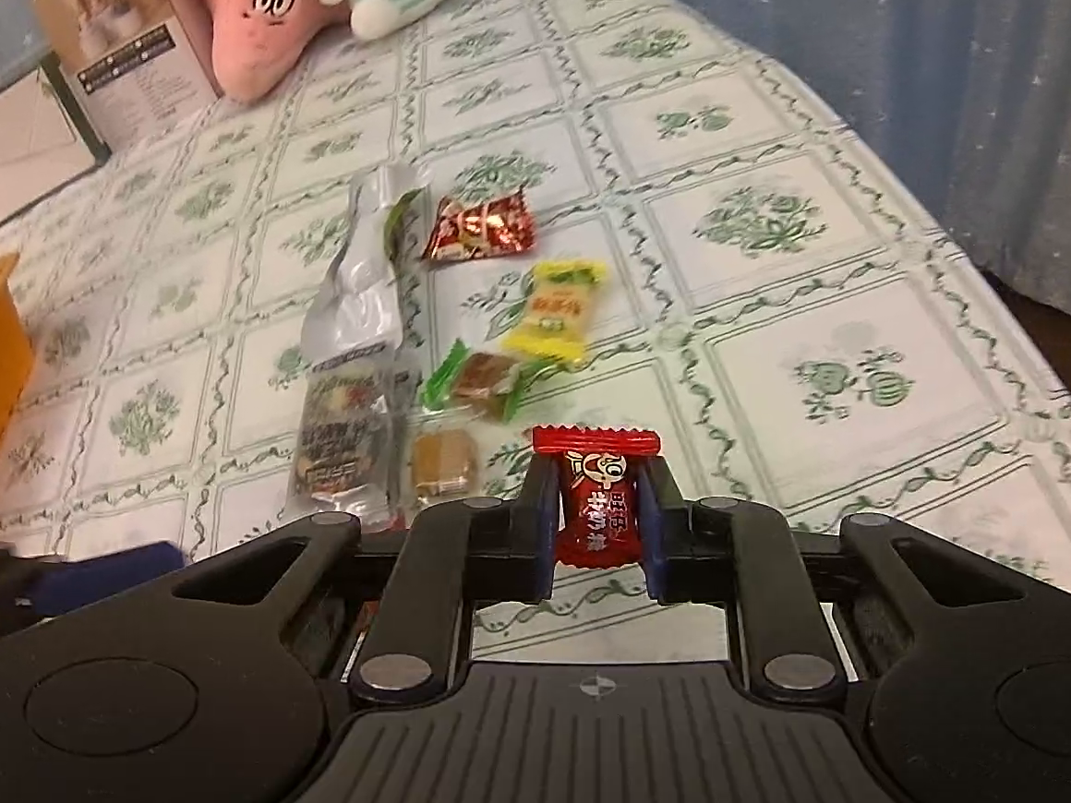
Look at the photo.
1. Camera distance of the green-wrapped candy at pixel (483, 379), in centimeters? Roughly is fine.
24 cm.
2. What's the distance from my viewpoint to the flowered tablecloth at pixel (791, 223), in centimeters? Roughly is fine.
28 cm.
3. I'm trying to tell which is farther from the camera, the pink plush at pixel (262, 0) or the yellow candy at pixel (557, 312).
The pink plush.
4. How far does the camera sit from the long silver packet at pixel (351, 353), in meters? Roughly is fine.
0.26 m.
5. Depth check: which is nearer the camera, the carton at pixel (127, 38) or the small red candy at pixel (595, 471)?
The small red candy.
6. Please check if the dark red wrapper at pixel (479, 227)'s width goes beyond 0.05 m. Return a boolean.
False
